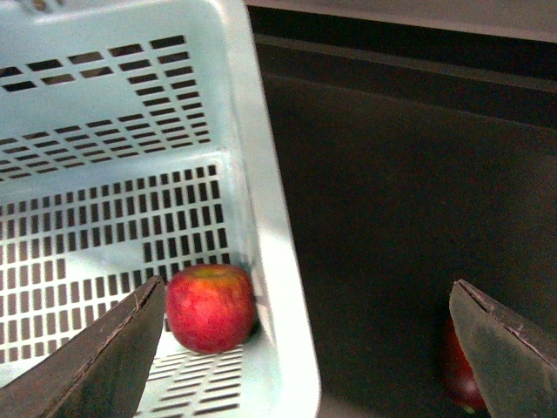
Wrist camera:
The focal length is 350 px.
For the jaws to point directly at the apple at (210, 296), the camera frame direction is down.
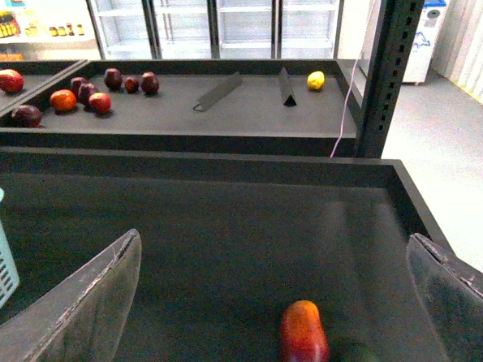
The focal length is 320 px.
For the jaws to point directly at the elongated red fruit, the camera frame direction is down.
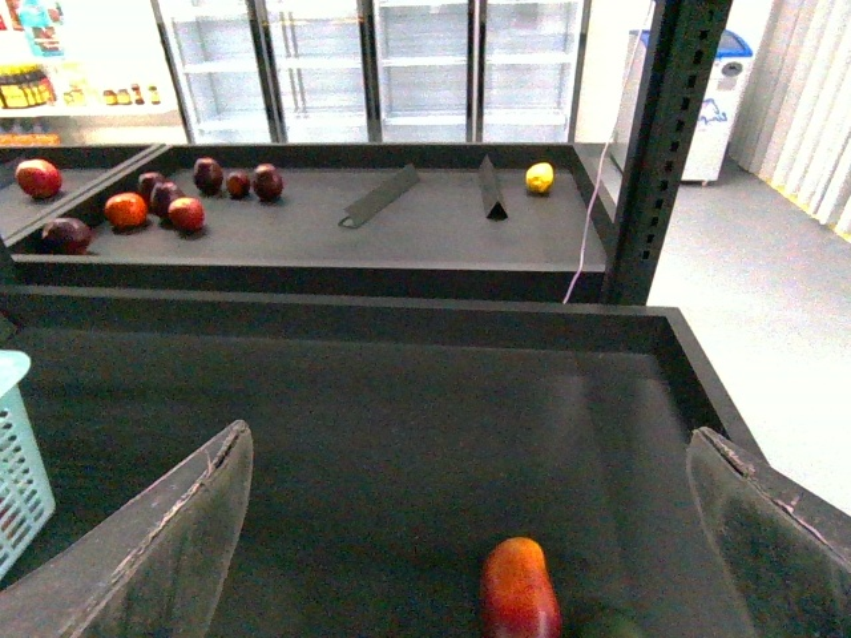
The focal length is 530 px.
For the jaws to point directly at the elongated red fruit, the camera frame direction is down.
